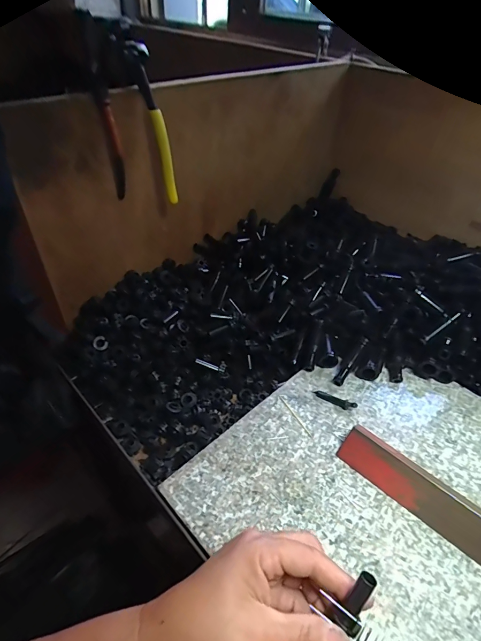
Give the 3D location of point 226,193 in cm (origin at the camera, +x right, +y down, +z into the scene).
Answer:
(-2.3, -19.8, 58.2)

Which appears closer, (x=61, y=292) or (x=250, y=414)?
(x=250, y=414)

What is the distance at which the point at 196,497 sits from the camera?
0.355 m

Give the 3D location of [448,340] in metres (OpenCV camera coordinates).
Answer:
(0.264, 0.025, 0.472)

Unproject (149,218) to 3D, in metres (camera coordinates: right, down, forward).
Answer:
(-0.124, -0.139, 0.505)

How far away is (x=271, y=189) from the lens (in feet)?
2.179

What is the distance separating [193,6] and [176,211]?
1.116 m

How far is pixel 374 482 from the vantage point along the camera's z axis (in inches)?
14.73

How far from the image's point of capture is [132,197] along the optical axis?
471 millimetres

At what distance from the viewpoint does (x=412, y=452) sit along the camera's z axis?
1.317 feet

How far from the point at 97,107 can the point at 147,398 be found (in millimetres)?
316

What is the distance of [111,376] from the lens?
446mm

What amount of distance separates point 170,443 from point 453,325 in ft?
1.219

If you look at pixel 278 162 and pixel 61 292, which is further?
pixel 278 162

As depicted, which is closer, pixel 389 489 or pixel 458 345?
pixel 389 489

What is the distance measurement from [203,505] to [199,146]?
1.397ft

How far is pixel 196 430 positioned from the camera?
16.52 inches

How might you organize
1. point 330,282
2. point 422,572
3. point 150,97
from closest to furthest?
point 422,572, point 150,97, point 330,282

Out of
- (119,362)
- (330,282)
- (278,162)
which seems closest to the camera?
(119,362)

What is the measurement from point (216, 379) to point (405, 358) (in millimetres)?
246

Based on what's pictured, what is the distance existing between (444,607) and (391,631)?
0.051 meters

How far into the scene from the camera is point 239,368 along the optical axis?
0.481 m

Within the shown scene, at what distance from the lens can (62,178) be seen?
0.392m
